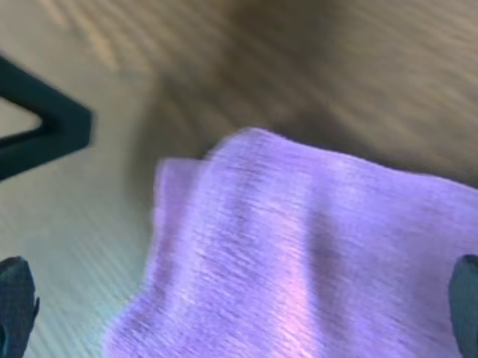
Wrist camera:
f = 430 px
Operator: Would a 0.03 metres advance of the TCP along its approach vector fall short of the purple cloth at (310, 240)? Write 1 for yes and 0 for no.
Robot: 1
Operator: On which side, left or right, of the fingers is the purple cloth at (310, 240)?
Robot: Right.
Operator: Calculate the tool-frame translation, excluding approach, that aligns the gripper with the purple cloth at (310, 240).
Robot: Right: 0.029 metres, down: 0.034 metres.
